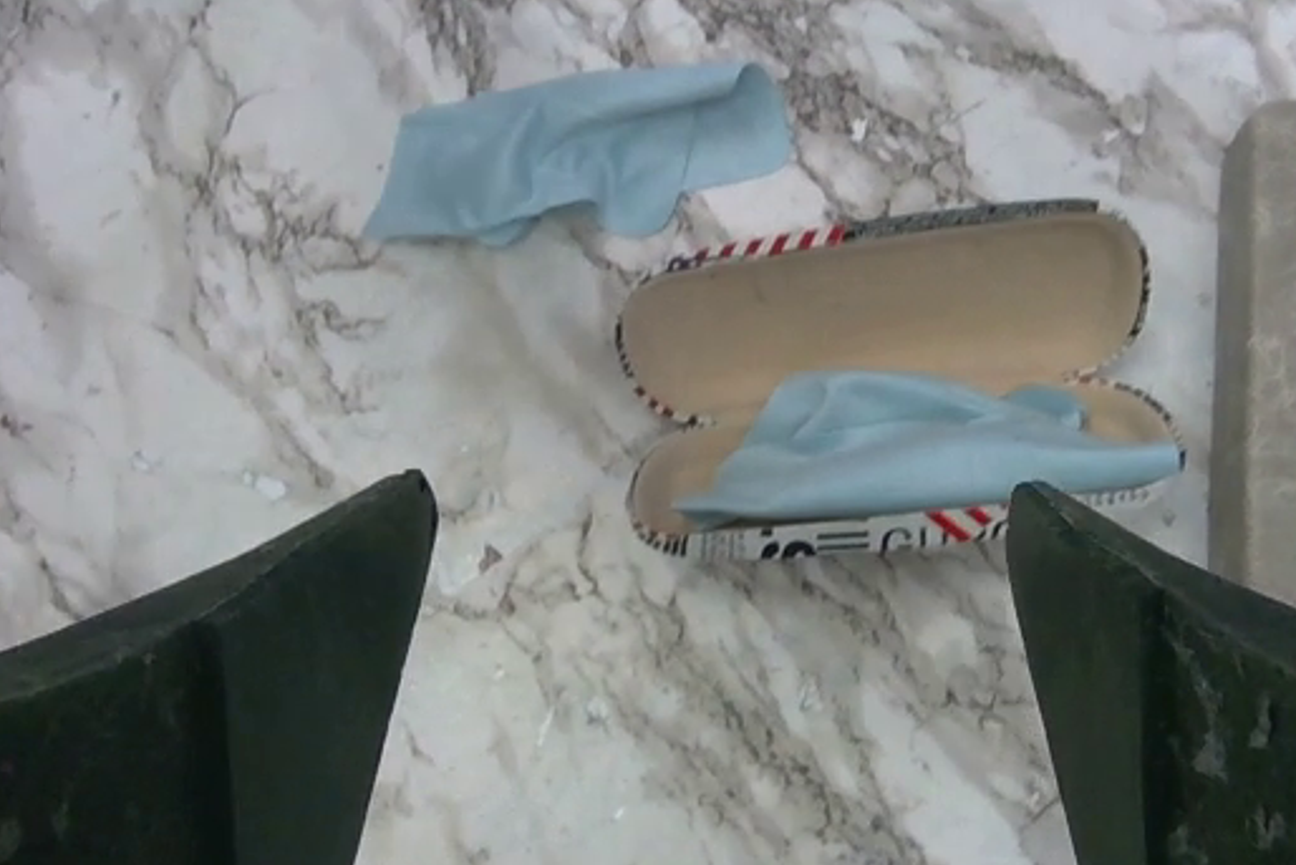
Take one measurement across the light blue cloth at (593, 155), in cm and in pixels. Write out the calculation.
True size ≈ 15.2 cm
Endpoints: (390, 171), (789, 141)
Apparent size = √((789 - 390)² + (171 - 141)²) = 400 px
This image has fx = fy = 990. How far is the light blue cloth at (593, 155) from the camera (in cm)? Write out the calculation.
Depth = focal length × true size / apparent size = 990 × 15.2 / 400 = 37.6 cm
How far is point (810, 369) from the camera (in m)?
0.320
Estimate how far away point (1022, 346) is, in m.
0.313
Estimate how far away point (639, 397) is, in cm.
34.0
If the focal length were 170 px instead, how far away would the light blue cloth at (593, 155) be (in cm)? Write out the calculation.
Depth = focal length × true size / apparent size = 170 × 15.2 / 400 = 6.5 cm
